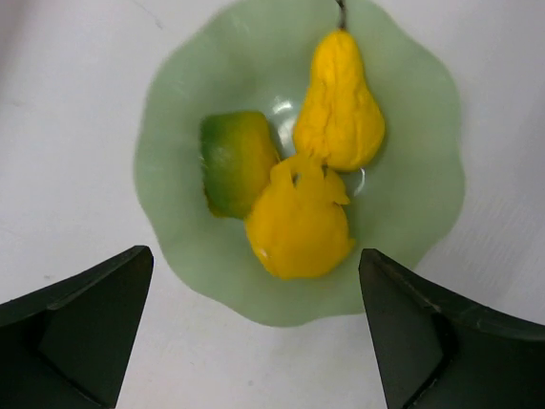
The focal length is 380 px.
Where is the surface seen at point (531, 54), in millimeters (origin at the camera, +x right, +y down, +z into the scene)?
(189, -109, 277)

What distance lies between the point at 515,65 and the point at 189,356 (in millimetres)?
357

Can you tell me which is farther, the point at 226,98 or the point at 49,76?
the point at 49,76

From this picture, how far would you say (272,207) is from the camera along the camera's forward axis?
256mm

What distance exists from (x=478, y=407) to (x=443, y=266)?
9.84 inches

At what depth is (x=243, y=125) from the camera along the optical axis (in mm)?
264

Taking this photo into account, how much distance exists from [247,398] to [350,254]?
166 millimetres

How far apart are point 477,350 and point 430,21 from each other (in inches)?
11.44

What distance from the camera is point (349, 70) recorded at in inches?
9.73

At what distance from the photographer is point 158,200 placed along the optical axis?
27.5 cm

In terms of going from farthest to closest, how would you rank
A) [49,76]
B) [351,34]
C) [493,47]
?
[49,76]
[493,47]
[351,34]

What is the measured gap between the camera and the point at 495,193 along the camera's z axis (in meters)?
0.286

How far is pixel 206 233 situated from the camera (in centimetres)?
29.1

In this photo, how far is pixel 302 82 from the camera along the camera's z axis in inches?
11.64

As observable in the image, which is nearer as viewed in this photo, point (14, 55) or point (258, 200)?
point (258, 200)

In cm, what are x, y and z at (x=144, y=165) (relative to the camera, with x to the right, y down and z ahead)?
(-9.4, -2.8, 27.4)

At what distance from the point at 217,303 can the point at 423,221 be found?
18.6 centimetres

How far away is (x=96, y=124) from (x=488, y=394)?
35.9 centimetres

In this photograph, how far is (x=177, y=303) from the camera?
0.337m

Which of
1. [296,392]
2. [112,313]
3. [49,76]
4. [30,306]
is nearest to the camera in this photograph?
[30,306]

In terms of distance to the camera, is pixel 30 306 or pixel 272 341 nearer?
pixel 30 306

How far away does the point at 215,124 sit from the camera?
0.262m

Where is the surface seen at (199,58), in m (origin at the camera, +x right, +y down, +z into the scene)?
(-0.051, -0.103, 0.267)
